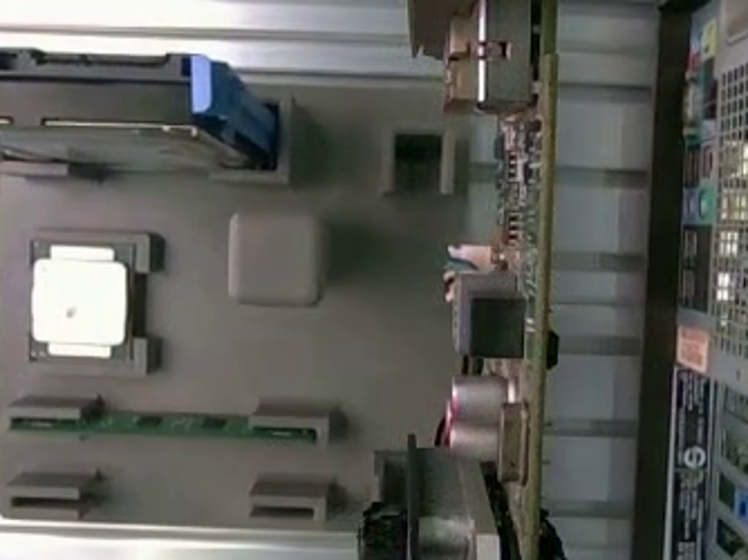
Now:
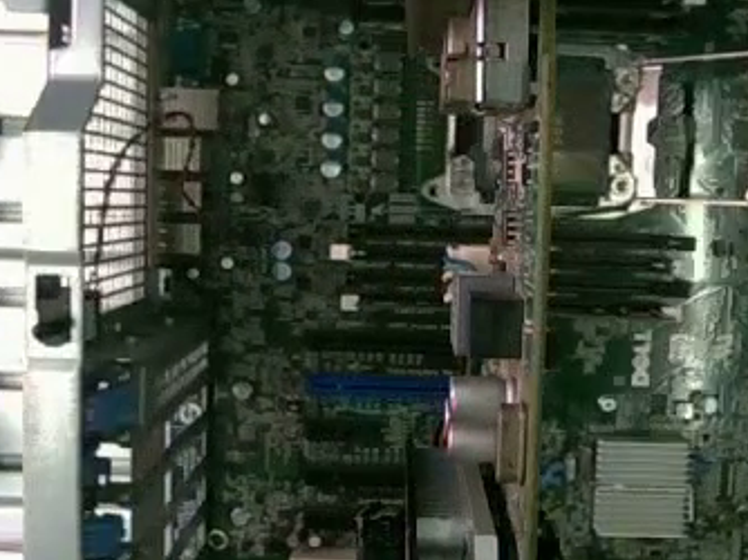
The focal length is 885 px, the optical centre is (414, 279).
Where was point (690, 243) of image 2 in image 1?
out of view
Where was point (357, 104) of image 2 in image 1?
out of view
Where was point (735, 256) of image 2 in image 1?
out of view
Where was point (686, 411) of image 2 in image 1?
out of view
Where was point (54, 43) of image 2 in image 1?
out of view
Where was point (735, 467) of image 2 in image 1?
out of view
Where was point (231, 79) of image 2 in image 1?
out of view
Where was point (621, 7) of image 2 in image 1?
out of view
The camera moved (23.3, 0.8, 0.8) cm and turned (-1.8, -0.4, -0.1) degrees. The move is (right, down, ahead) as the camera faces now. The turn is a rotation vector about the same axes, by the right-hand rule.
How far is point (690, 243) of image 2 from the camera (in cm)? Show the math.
Same point in image 1: out of view, so can't triangulate
Estimated depth ≈ 38.7 cm
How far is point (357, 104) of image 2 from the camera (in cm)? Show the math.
Same point in image 1: out of view, so can't triangulate
Estimated depth ≈ 38.6 cm
